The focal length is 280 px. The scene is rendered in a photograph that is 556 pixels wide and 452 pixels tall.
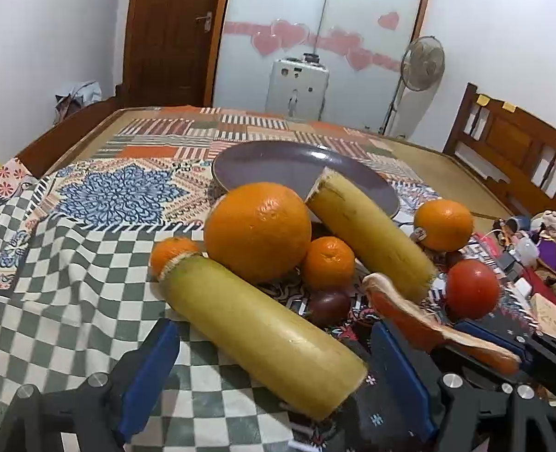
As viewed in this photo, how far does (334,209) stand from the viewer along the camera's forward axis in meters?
0.18

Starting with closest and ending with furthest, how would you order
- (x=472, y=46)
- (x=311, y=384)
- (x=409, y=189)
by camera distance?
(x=311, y=384), (x=409, y=189), (x=472, y=46)

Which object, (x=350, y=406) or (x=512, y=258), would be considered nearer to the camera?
(x=350, y=406)

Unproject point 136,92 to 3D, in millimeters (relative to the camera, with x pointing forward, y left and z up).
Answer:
(2300, 1366, 1324)

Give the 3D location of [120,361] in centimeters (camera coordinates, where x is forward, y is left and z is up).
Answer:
(7.6, 5.3, -4.4)

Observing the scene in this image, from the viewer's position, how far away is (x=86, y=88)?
1.37 metres

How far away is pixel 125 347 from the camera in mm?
126

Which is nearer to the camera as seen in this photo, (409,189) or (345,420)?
(345,420)

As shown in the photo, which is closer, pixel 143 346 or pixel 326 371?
pixel 143 346

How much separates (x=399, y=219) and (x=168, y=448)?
29.8 centimetres

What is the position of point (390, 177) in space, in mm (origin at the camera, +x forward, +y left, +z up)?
(931, -393, 174)

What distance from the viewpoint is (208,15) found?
1.99 meters

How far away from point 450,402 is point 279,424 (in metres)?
0.08

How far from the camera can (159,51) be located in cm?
211.3

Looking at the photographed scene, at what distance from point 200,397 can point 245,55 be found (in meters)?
2.18

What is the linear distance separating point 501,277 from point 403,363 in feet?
0.87

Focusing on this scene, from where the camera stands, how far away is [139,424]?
62 mm

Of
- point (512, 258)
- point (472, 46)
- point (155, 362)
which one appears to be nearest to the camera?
point (155, 362)

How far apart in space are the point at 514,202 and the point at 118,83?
10.563 ft

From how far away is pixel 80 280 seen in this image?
140 millimetres

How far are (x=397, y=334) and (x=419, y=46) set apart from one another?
77.29 inches

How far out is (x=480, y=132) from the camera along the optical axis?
128.1 cm

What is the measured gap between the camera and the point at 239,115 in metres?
1.21
